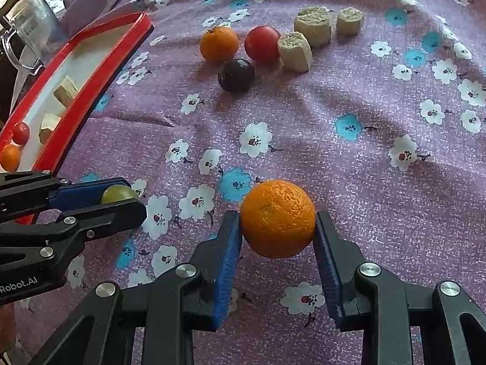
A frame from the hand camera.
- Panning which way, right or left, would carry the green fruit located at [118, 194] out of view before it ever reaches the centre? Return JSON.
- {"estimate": "right"}
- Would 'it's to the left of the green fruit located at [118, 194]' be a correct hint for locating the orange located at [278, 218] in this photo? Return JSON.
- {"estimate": "no"}
